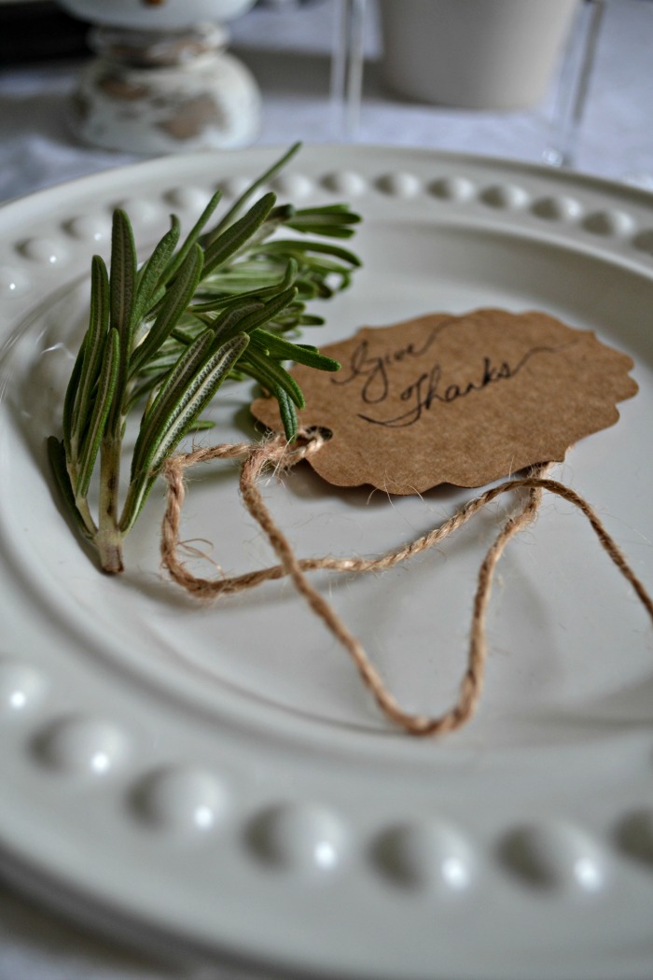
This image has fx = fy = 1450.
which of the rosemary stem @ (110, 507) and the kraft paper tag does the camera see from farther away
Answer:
The kraft paper tag.
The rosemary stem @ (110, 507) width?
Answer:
0.004 m.
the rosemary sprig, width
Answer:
0.048 m.
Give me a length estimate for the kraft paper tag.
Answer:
0.077 m.
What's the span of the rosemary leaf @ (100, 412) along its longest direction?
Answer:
0.031 m.
